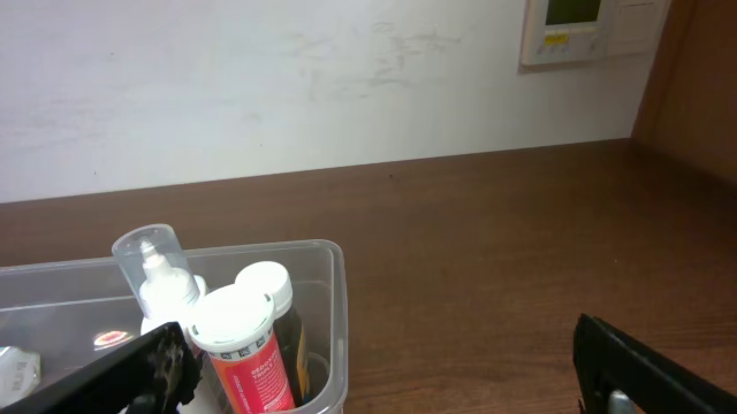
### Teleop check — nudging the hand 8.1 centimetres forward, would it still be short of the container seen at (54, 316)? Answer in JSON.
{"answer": true}

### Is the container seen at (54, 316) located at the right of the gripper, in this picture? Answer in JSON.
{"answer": false}

